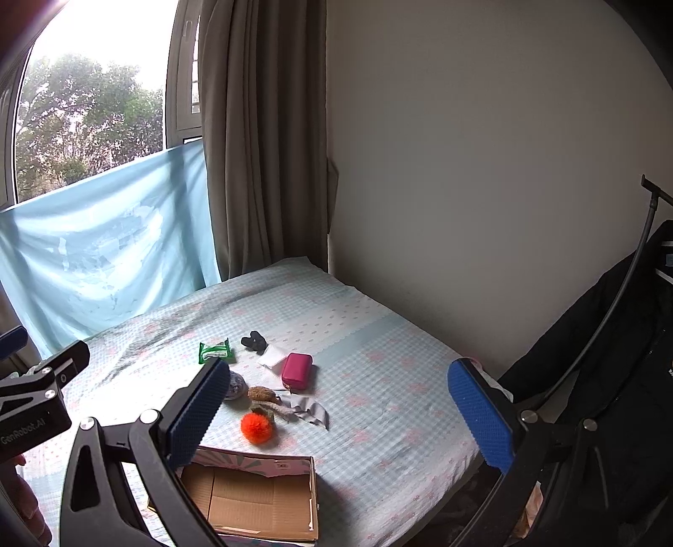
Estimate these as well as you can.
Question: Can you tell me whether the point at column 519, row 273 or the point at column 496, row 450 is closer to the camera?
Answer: The point at column 496, row 450.

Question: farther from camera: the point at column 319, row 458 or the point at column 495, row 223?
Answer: The point at column 495, row 223.

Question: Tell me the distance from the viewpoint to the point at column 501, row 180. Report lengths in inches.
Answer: Approx. 21.9 inches.

